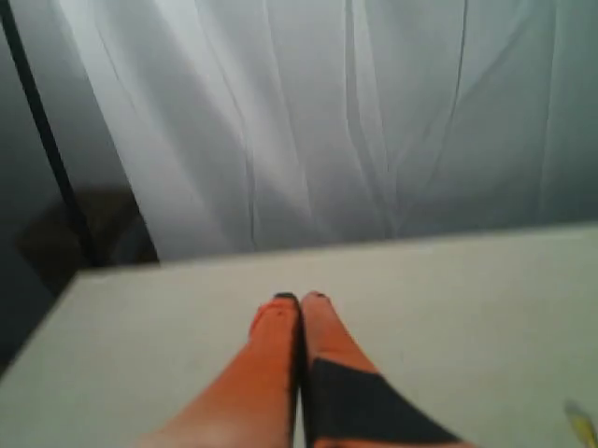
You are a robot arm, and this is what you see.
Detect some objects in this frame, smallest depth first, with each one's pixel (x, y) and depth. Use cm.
- white curtain: [234, 125]; 76.7 cm
- black metal pole: [77, 218]; 83.5 cm

